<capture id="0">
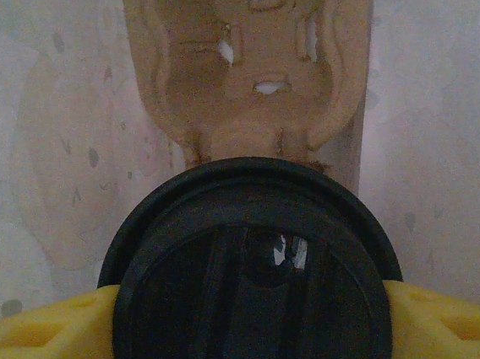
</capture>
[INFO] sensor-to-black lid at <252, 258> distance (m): 0.079
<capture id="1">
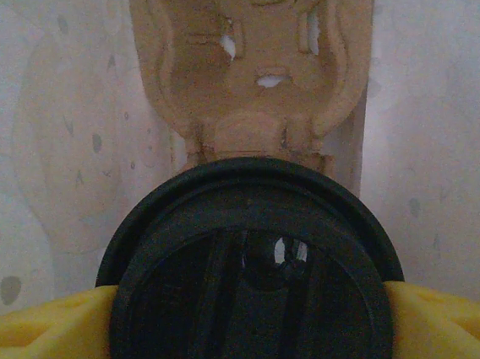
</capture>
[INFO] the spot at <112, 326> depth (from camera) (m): 0.086
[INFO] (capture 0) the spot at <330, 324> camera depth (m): 0.080
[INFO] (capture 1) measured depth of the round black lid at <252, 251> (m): 0.087
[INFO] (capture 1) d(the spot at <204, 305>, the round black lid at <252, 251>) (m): 0.019
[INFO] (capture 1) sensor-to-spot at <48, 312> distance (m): 0.075
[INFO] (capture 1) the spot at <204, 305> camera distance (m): 0.088
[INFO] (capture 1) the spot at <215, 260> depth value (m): 0.086
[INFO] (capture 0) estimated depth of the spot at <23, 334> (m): 0.071
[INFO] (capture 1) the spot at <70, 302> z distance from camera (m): 0.081
